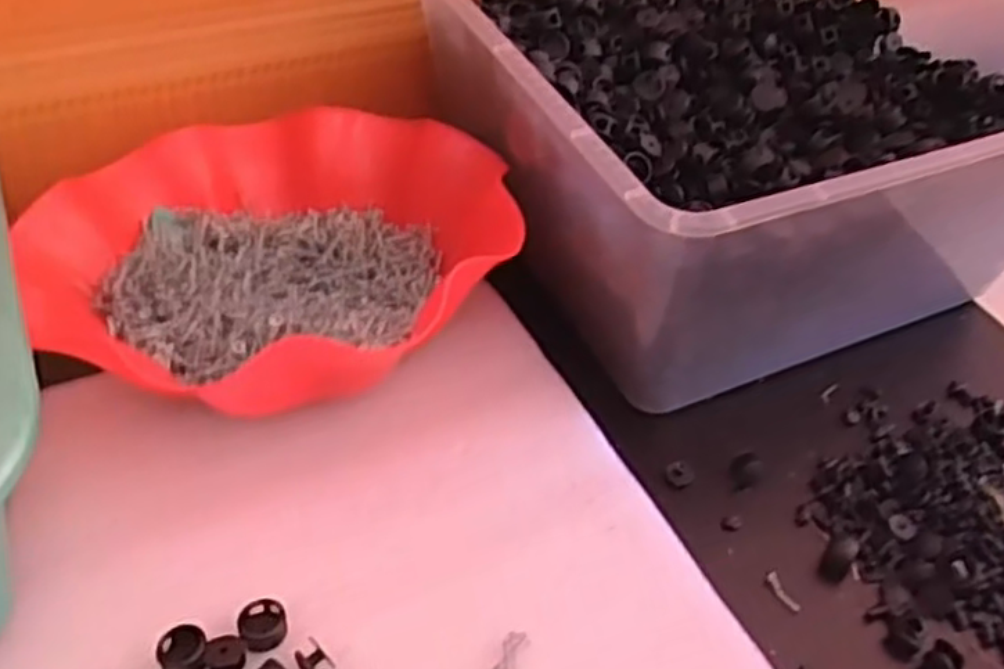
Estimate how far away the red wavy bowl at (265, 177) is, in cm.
45.2
